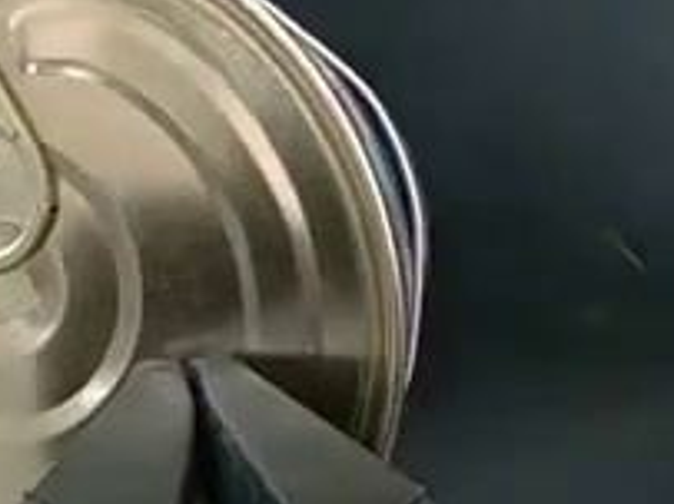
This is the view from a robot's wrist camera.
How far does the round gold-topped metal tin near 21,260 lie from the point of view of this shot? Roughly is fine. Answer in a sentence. The image puts the round gold-topped metal tin near 21,260 at a depth of 112 mm.
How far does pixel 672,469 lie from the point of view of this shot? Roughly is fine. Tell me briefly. The image puts pixel 672,469 at a depth of 182 mm.
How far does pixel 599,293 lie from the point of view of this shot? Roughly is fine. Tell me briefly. The image puts pixel 599,293 at a depth of 180 mm.
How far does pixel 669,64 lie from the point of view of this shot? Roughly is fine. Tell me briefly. The image puts pixel 669,64 at a depth of 173 mm.
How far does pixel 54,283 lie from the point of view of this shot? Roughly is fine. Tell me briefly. The image puts pixel 54,283 at a depth of 114 mm.
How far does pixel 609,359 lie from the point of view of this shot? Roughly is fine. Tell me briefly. The image puts pixel 609,359 at a depth of 181 mm.
